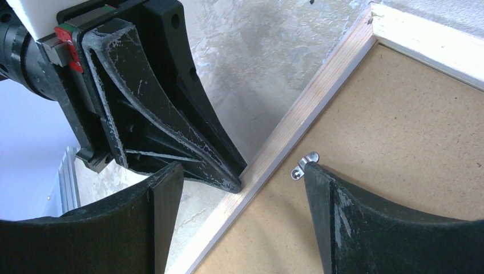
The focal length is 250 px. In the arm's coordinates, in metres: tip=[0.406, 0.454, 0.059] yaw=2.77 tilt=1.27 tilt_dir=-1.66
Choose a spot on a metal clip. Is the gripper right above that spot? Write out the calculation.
Metal clip: at (313, 157)
Where the gripper would land: (268, 170)
Error right in the picture ≈ 0.030 m
Error up in the picture ≈ 0.005 m
Picture right, in the arm's axes = (cos(yaw), sin(yaw)) = (cos(2.77), sin(2.77)) = (-0.932, 0.363)
Picture up, in the arm's axes = (-sin(yaw), cos(yaw)) = (-0.363, -0.932)
Move = error right * picture right + error up * picture up = 0.030 * (-0.932, 0.363) + 0.005 * (-0.363, -0.932) = (-0.030, 0.006) m
New position = tip + move = (0.406, 0.454) + (-0.030, 0.006) = (0.376, 0.460) m
Length of the move = sqrt((-0.030)^2 + 0.006^2) = 0.031 m
Lined up (within 0.02 m)? 0.031 >= 0.02, so no
